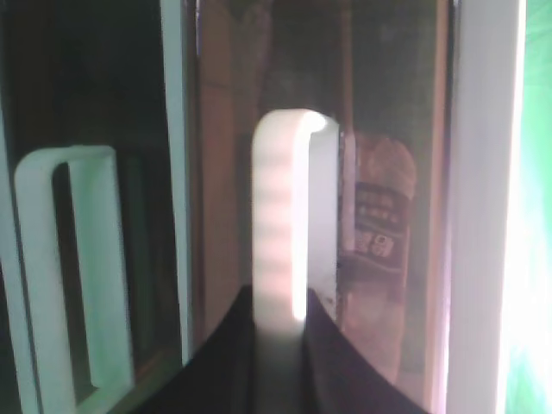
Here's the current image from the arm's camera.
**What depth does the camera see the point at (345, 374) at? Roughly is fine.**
Approximately 3 inches.

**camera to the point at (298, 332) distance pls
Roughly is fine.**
Approximately 4 inches.

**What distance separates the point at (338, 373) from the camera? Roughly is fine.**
Approximately 3 inches.

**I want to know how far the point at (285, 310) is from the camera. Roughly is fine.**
Approximately 4 inches.

